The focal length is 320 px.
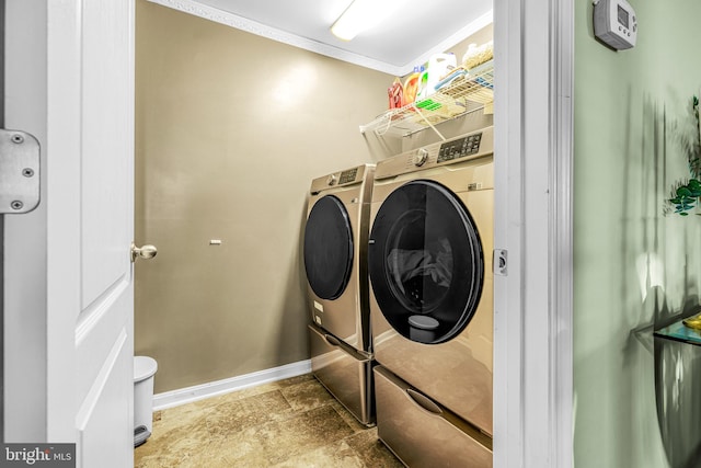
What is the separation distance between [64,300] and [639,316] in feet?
4.22

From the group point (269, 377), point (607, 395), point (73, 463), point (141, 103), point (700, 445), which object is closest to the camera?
point (73, 463)

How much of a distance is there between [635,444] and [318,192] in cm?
176

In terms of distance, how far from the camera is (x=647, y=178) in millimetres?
931

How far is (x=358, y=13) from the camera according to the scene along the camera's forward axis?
75.3 inches

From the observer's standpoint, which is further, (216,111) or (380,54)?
(380,54)

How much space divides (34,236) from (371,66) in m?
2.66

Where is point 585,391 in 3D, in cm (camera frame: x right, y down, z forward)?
(55, 37, 75)

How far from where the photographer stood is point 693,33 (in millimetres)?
1124

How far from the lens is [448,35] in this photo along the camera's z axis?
2.21 metres

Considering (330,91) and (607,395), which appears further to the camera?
(330,91)

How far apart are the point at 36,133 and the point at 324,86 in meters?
2.27

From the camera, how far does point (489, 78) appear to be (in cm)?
176

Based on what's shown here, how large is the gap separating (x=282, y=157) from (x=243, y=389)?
5.08 feet

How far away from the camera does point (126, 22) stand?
32.3 inches

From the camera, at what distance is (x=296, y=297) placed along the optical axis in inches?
89.0

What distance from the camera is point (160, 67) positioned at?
183 centimetres

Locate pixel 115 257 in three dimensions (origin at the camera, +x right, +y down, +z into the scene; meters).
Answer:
(-0.52, 0.05, 0.71)

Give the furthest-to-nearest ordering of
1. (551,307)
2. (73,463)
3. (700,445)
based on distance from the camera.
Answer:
(700,445)
(551,307)
(73,463)

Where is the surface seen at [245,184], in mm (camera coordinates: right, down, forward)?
(-690, -325, 2094)

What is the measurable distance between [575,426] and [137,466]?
5.45 ft

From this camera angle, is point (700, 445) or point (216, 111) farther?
point (216, 111)

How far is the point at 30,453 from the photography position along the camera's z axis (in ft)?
1.12
